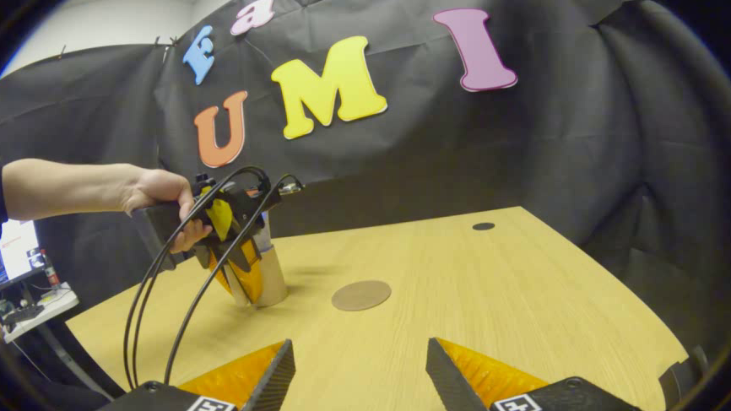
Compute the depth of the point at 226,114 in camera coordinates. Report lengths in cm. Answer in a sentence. The point at 226,114 is at a depth of 93.5 cm.
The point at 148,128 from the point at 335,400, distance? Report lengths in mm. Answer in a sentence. The point at 148,128 and the point at 335,400 are 1555 mm apart.
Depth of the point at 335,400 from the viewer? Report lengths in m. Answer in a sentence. The estimated depth of the point at 335,400 from the camera is 0.184 m.
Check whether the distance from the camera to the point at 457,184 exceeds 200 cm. No
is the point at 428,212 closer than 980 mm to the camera Yes
